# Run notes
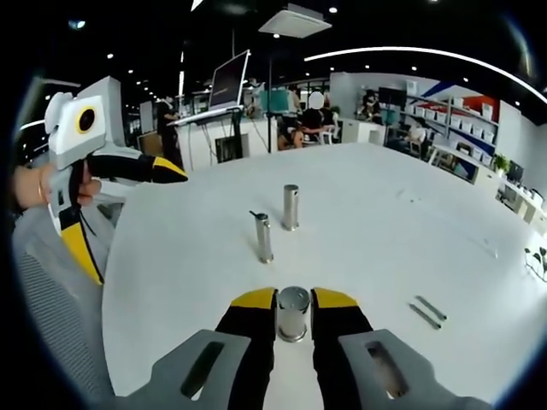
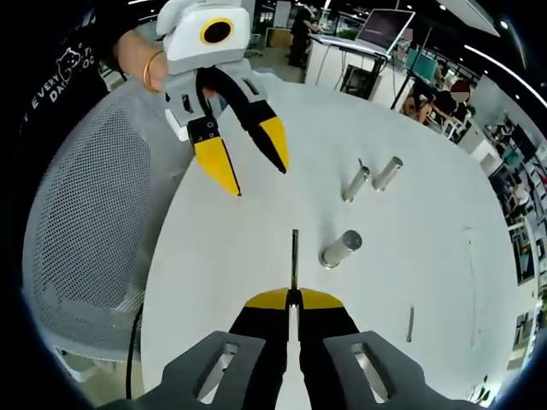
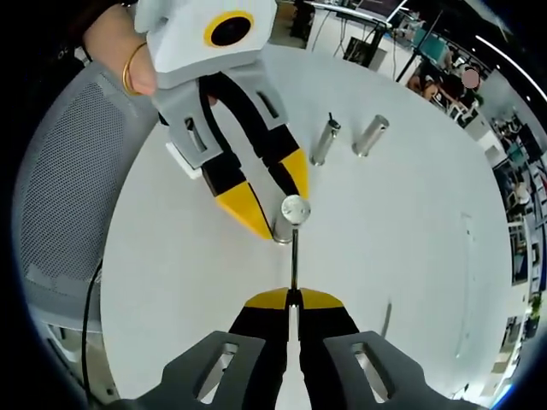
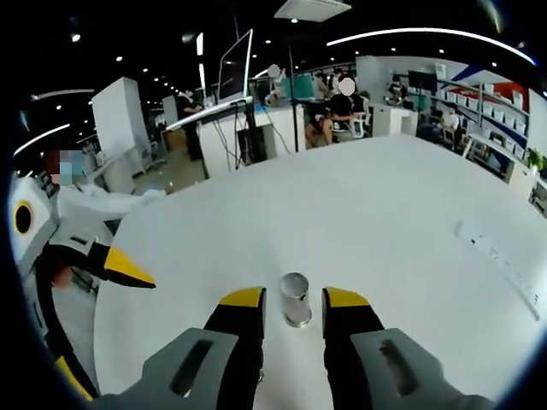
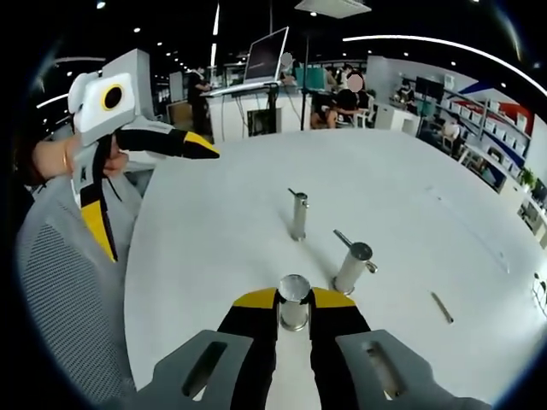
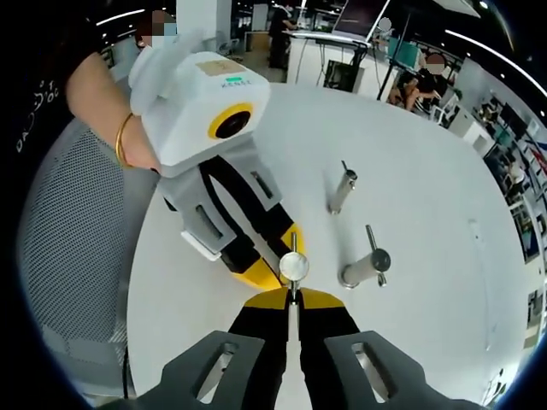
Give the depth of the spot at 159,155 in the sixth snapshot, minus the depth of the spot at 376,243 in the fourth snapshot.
-12.9 centimeters.
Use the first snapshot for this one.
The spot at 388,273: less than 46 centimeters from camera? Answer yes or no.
Yes.
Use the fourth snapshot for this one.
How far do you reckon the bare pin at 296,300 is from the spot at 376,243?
14.9 centimeters.
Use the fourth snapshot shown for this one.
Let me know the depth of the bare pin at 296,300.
10.4 centimeters.
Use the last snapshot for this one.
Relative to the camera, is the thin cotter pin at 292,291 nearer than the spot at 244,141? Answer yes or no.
Yes.
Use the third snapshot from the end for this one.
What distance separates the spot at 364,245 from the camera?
20.6 centimeters.
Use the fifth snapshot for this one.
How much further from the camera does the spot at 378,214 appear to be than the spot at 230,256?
6.0 centimeters.
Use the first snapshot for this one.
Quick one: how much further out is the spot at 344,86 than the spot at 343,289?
398.9 centimeters.
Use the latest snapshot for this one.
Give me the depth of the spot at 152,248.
16.7 centimeters.
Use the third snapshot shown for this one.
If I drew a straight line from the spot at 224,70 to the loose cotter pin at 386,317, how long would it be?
27.8 centimeters.
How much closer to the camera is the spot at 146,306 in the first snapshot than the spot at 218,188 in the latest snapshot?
8.5 centimeters.
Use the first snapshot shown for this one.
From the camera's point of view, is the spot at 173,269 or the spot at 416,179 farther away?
The spot at 416,179.
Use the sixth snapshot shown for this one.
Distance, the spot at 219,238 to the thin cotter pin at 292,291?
6.0 centimeters.
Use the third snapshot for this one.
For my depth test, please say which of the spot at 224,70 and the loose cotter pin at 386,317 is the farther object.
The loose cotter pin at 386,317.
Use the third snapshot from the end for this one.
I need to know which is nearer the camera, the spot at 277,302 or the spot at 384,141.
The spot at 277,302.
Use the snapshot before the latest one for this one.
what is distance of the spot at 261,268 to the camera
18.7 centimeters.
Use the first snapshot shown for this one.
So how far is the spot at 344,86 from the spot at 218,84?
499.8 centimeters.
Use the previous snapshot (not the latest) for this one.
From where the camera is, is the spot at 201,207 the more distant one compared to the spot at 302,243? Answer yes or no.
Yes.
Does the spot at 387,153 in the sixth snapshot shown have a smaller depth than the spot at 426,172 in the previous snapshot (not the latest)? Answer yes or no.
Yes.
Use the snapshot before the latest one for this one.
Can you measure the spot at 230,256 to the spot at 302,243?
8.7 centimeters.
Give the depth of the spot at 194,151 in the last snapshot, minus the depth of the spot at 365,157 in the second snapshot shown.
-21.7 centimeters.
